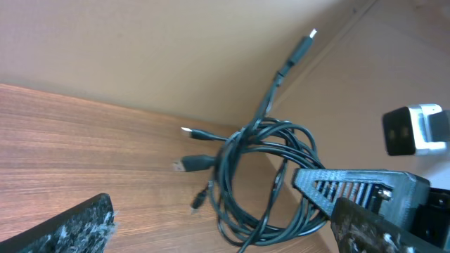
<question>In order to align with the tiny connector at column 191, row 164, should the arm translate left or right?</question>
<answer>left</answer>
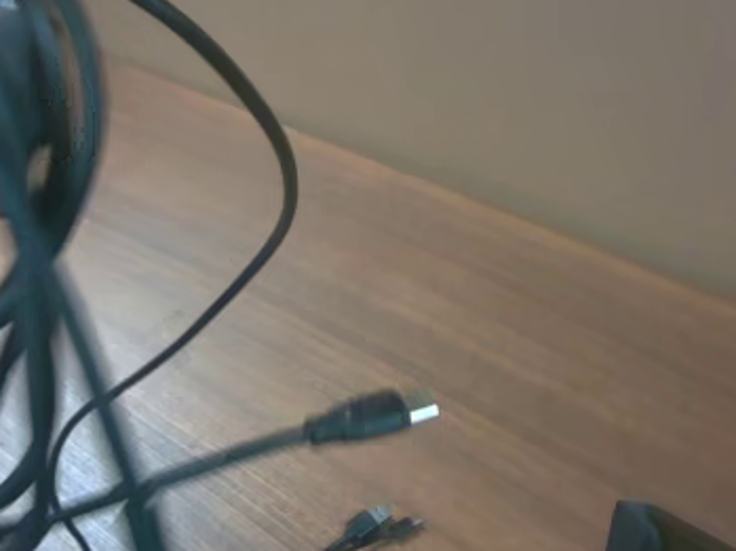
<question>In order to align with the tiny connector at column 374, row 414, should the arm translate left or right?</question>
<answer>right</answer>
